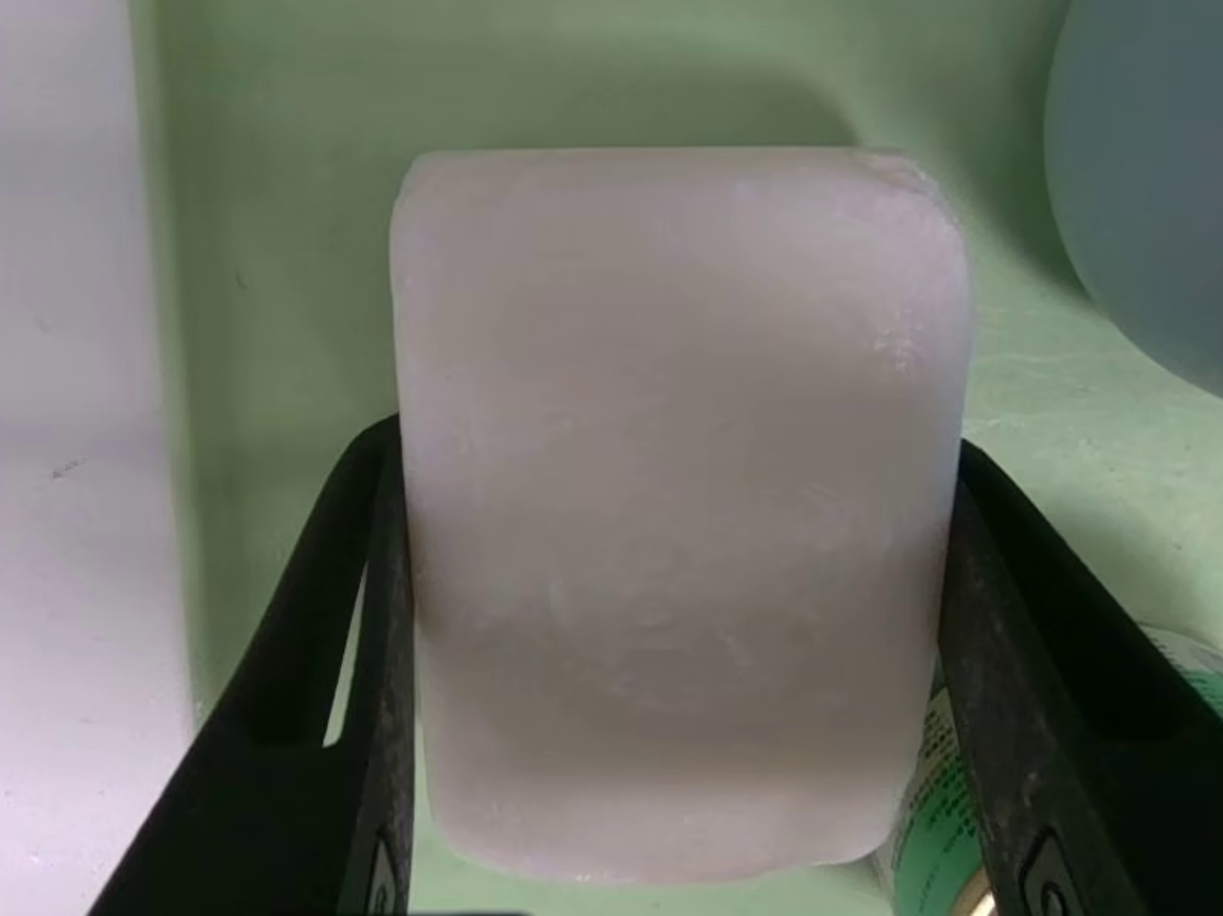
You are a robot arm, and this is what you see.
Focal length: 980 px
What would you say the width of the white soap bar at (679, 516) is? Something like 6.1 cm.
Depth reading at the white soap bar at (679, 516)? The camera is 10.7 cm from the white soap bar at (679, 516).
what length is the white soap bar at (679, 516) Best guess, 8.6 cm.
